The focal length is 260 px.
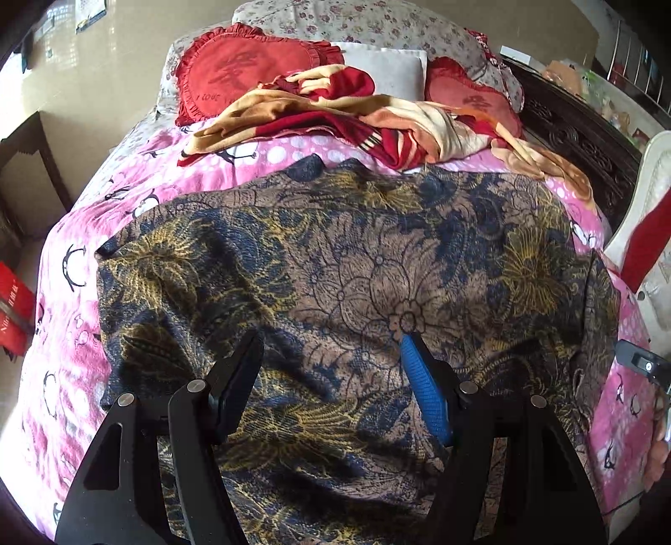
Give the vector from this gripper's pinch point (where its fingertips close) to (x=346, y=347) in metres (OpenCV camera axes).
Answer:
(0.010, 0.013, 0.035)

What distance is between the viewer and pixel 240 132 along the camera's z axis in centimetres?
23.1

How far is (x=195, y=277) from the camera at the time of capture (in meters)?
0.155

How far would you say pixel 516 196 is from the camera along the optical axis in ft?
0.722

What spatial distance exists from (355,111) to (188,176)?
21.1 cm

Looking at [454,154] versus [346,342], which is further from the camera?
[454,154]

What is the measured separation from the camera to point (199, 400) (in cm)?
6.6

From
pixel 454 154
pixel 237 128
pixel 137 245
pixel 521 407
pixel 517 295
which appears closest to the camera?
pixel 521 407

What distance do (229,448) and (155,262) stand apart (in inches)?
5.19

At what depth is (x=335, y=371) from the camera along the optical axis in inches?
6.26

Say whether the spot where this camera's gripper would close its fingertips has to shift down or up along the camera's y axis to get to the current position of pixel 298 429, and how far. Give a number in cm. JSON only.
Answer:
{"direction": "down", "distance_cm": 6.5}

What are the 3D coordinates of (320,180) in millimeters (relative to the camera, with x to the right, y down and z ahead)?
(-9, -76, 200)

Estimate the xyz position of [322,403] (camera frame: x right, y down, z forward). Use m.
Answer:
(-0.006, 0.083, 0.152)

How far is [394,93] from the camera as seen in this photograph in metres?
0.526

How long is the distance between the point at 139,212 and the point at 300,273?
178 mm

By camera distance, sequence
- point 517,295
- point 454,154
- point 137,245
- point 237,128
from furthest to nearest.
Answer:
point 454,154 > point 237,128 > point 517,295 > point 137,245

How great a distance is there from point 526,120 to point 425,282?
1.275m

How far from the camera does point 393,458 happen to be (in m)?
0.132

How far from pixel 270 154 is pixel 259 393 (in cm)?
21.6

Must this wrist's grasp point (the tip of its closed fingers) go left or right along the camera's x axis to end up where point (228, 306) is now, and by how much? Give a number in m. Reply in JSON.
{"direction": "left", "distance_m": 0.067}

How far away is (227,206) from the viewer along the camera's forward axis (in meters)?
0.173

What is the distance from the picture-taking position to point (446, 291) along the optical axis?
0.188 m

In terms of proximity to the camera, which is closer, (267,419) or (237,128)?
(267,419)

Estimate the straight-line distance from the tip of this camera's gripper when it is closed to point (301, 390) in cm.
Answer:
4.7

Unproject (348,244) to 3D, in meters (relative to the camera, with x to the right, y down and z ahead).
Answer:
(0.012, -0.022, 0.183)

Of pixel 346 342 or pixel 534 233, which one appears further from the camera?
pixel 534 233

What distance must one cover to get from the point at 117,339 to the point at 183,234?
0.090m
